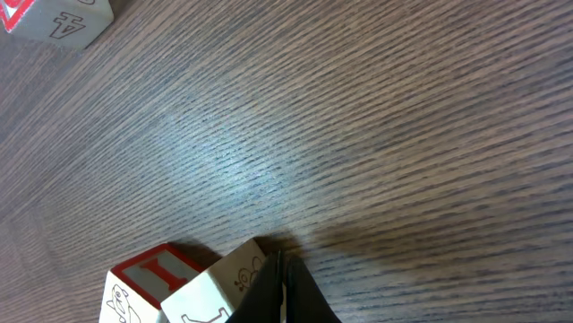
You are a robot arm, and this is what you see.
**Question:** Tell me how far into the scene the surface at (x=112, y=134) sits, measured from the camera. Measure in m.
**Answer:** 0.145 m.

**Question:** Tell me how far into the scene the surface at (x=227, y=85) sits, measured from the camera. Measure in m.
**Answer:** 0.114 m.

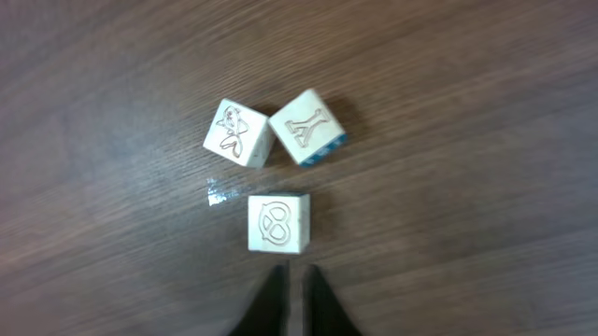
**Question:** Tell me how far into the scene the surface at (x=420, y=175) sits, measured from the camera. Measure in m.
**Answer:** 0.175 m.

**Question:** Tell me how far into the scene the surface at (x=223, y=266) sits, measured from the camera. Measure in m.
**Answer:** 0.200 m.

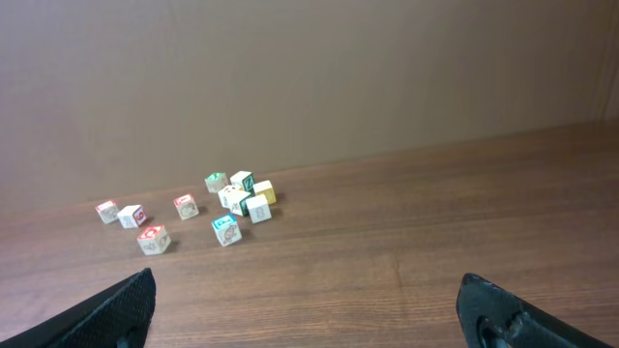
**Question:** Tell me how far into the scene the surface at (x=411, y=102) sits, measured from the camera. Measure in m.
**Answer:** 0.589 m.

**Question:** Tell me how far into the scene the surface at (x=139, y=31) sits, measured from the camera. Measure in m.
**Answer:** 0.541 m.

